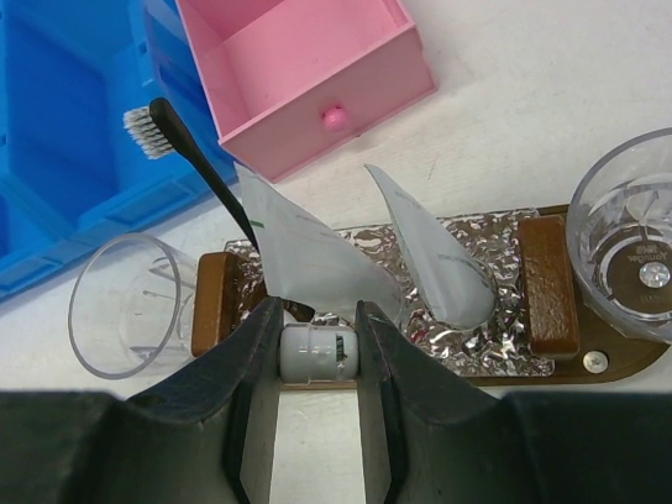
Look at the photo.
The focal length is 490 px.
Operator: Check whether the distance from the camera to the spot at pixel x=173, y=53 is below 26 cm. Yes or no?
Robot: No
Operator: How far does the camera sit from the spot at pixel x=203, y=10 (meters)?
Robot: About 0.415 m.
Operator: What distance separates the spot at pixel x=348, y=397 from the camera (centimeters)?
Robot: About 32.8 cm.
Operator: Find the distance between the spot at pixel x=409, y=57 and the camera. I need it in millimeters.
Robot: 320 mm.
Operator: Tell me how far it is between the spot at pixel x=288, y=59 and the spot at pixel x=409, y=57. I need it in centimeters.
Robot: Close to 13.8 cm.
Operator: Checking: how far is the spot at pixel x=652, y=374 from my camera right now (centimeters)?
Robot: The depth is 26.7 cm.
